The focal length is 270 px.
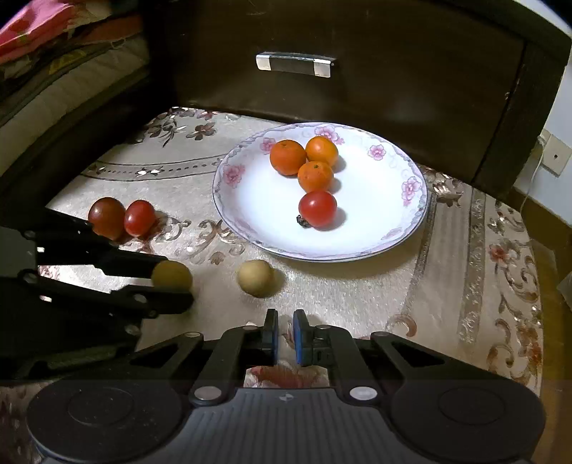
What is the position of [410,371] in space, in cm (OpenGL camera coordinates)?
(3.4, -3.3, -6.2)

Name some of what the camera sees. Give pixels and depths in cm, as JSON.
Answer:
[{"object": "white floral plate", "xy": [322, 255], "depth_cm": 16.6}, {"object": "paler round fruit", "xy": [255, 278], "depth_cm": 17.1}, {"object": "brown-green round fruit", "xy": [175, 273], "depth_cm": 16.7}, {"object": "metal handle", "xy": [295, 64], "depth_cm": 22.7}, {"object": "red tomato", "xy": [317, 208], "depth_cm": 19.3}]

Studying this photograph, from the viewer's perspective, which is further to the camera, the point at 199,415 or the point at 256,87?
the point at 256,87

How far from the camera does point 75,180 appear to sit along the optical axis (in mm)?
277

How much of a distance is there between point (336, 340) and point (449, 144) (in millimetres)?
251

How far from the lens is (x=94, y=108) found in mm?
278

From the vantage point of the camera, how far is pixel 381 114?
0.244 metres

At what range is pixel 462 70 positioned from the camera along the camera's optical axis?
16.0 centimetres

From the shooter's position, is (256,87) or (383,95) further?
(256,87)

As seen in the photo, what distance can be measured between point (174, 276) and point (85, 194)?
0.726 ft

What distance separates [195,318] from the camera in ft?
0.570

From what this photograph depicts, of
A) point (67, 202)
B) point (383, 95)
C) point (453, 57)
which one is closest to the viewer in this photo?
point (453, 57)

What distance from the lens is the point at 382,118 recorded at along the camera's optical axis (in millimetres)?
247

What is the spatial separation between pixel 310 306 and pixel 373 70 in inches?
9.15

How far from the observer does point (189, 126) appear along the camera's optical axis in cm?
33.2

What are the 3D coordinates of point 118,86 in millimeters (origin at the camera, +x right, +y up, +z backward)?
(-274, 269, -301)

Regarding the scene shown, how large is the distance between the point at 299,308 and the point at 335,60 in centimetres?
24.1

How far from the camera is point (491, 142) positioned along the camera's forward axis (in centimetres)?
19.4
